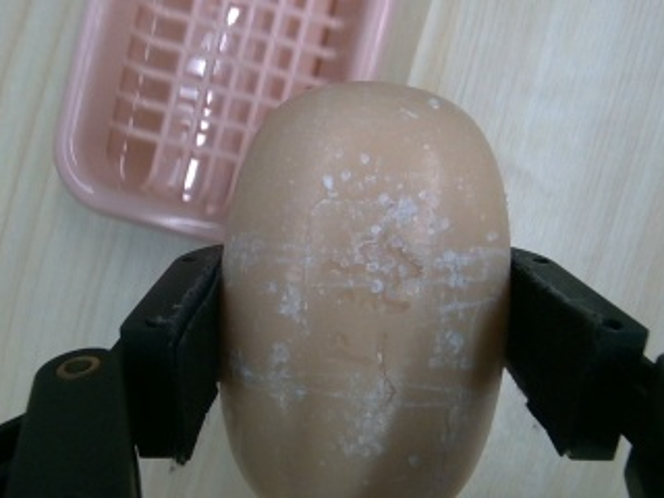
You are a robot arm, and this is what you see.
Euclidean the pink tray at [102, 173]–the surface at [81, 212] (millimetres):
34
the pink tray at [102, 173] depth (millimetres):
131
estimated depth of the surface at [81, 212] (millimetres):
156
